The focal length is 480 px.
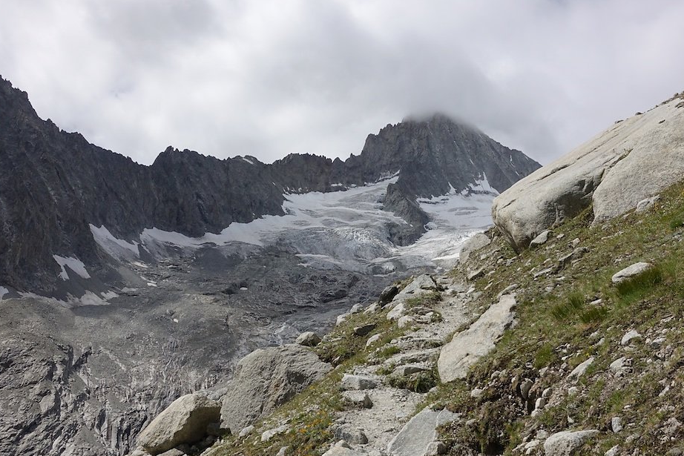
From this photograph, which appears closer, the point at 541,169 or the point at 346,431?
the point at 346,431

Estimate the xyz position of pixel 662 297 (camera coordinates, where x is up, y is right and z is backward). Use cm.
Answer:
(-124, 571, -851)

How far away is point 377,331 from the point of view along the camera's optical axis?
2112 centimetres

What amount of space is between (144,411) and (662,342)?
285 feet

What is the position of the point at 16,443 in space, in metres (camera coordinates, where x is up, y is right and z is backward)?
(-31.57, -47.54, -70.66)

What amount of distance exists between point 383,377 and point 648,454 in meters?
9.43

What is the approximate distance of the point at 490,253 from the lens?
27.0m

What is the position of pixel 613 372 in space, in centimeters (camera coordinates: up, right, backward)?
(-221, 415, -730)

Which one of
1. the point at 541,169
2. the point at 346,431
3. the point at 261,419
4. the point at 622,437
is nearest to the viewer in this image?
the point at 622,437

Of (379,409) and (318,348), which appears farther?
(318,348)

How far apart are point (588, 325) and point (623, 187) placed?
10.4m

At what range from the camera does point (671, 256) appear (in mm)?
9917

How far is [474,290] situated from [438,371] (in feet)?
31.3

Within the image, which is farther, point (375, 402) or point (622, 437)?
point (375, 402)

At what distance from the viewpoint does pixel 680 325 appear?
7.26 m

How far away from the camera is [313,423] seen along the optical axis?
12.1 meters

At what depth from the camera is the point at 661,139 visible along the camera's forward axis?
17810 mm

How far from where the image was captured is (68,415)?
251 feet

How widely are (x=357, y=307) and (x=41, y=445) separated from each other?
2493 inches

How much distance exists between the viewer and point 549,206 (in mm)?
20851

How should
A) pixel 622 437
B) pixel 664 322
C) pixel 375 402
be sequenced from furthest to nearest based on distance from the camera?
pixel 375 402, pixel 664 322, pixel 622 437

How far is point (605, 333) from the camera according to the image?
858 centimetres

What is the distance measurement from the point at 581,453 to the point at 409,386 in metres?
7.32
